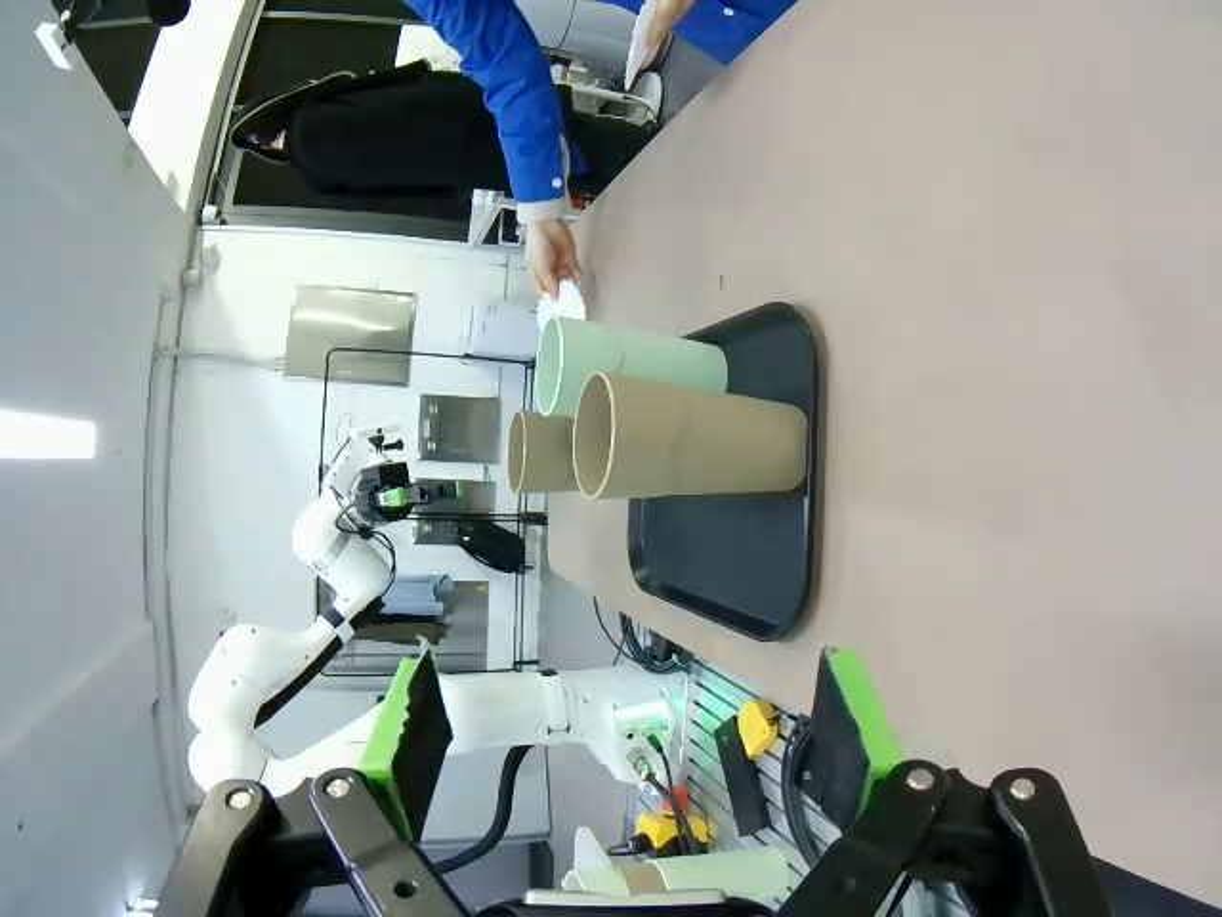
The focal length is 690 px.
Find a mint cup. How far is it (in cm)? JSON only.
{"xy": [579, 348], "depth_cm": 54.6}
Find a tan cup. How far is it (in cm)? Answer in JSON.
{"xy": [646, 438], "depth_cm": 43.0}
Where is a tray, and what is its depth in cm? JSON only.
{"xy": [728, 558], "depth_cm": 59.9}
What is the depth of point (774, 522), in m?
0.533
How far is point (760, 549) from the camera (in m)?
0.551
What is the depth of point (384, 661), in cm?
405.8
